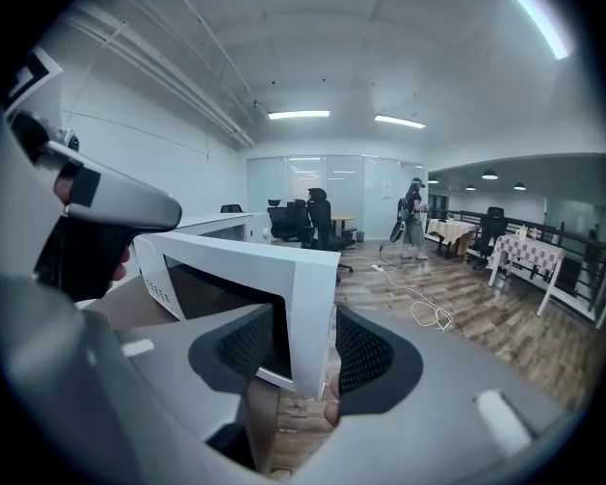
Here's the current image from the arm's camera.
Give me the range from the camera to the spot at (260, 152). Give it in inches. about 144 in
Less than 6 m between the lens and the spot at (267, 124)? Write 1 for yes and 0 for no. 1
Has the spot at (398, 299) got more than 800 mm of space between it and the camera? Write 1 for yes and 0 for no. 1
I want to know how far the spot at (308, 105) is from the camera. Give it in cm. about 279 cm
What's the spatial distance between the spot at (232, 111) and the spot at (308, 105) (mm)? about 1903 mm
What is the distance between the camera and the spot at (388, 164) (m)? about 3.47 m
